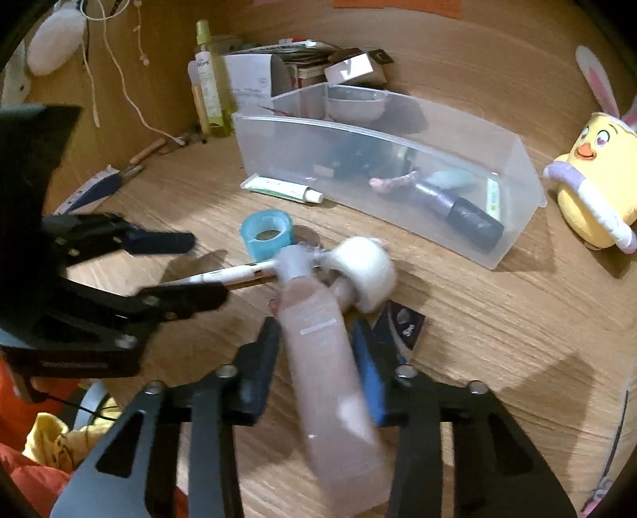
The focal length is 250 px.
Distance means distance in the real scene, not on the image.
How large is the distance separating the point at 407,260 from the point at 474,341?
7.5cm

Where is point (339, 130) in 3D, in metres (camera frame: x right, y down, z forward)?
(0.017, -0.092, 0.150)

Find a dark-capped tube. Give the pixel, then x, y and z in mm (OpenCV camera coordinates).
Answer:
(458, 207), at (96, -38, 141)

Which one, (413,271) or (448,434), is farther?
(413,271)

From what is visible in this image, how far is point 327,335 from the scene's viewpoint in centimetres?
10.1

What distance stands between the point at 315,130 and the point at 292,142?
2.9 cm

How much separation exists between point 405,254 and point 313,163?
102 millimetres

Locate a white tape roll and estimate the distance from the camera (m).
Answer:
(364, 275), 0.120 m

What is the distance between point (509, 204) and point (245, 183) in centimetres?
22.7

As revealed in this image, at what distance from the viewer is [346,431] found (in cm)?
7.4

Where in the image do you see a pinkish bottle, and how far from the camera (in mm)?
(327, 351), 96 mm

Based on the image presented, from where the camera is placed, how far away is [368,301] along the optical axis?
12.2 cm

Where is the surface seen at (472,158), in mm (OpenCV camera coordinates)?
(187, -125, 227)

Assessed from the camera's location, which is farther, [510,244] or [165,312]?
[510,244]

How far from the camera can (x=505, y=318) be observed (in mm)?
129

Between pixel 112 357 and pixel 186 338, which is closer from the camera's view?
pixel 112 357

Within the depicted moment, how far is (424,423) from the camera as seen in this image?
0.053 meters

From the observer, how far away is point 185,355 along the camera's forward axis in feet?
0.428

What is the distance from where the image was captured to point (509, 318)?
0.129 meters

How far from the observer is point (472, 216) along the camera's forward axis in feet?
0.454

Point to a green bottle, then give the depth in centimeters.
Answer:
(209, 80), 27.4 centimeters
